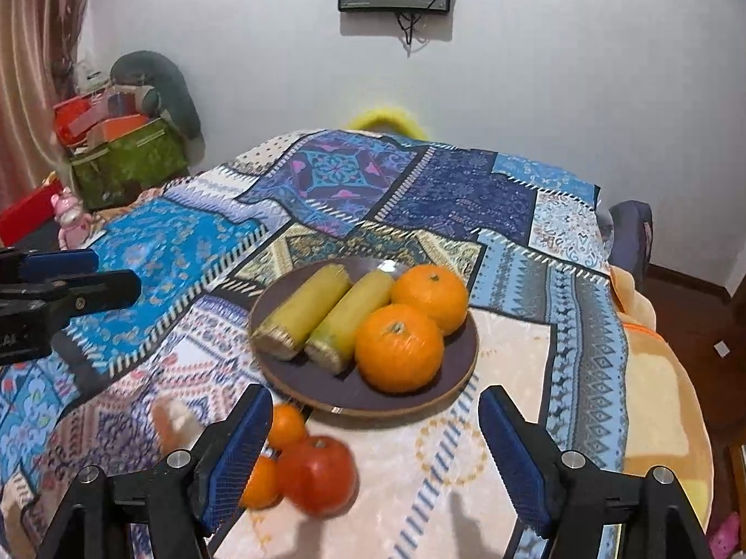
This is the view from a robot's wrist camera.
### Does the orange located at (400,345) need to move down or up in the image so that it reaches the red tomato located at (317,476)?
Down

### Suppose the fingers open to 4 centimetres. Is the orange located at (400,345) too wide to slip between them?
Yep

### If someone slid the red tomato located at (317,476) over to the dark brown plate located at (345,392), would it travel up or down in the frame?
Up

